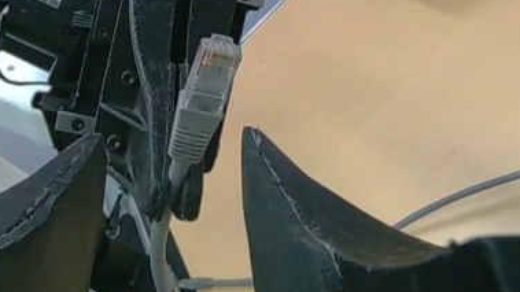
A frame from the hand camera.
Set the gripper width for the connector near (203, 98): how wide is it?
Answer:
around 0.5 in
